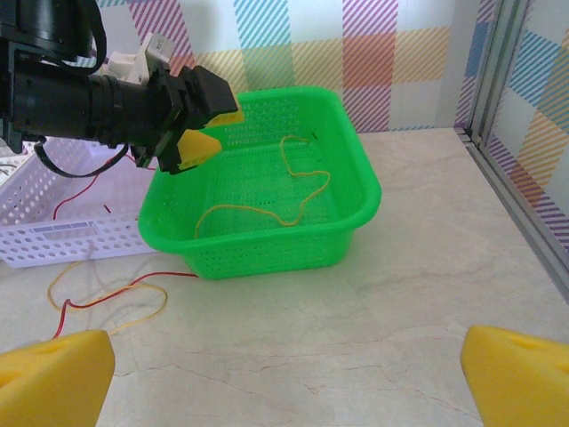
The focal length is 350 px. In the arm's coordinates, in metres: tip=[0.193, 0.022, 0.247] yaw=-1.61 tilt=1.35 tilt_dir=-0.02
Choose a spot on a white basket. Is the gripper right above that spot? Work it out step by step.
White basket: pixel (85, 231)
Going straight down, the gripper lands: below the image
Gap right in the image ≈ -0.264 m
Gap up in the image ≈ 0.271 m
Image right, in the arm's axes = (cos(yaw), sin(yaw)) = (cos(-1.61), sin(-1.61)) = (-0.039, -0.999)
Image up, in the arm's axes = (-sin(yaw), cos(yaw)) = (0.999, -0.039)
Move = gap right * image right + gap up * image up = -0.264 * (-0.039, -0.999) + 0.271 * (0.999, -0.039) = (0.281, 0.253) m
New position = tip + move = (0.193, 0.022) + (0.281, 0.253) = (0.474, 0.275) m
Distance to move = sqrt(0.281^2 + 0.253^2) = 0.378 m
Lined up (within 0.02 m)? 0.378 >= 0.02, so no
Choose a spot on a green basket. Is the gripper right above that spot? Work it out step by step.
Green basket: pixel (240, 242)
Going straight down, the gripper lands: below the image
Gap right in the image ≈ -0.056 m
Gap up in the image ≈ 0.195 m
Image right, in the arm's axes = (cos(yaw), sin(yaw)) = (cos(-1.61), sin(-1.61)) = (-0.039, -0.999)
Image up, in the arm's axes = (-sin(yaw), cos(yaw)) = (0.999, -0.039)
Move = gap right * image right + gap up * image up = -0.056 * (-0.039, -0.999) + 0.195 * (0.999, -0.039) = (0.197, 0.048) m
New position = tip + move = (0.193, 0.022) + (0.197, 0.048) = (0.390, 0.070) m
Distance to move = sqrt(0.197^2 + 0.048^2) = 0.203 m
Lined up (within 0.02 m)? 0.203 >= 0.02, so no
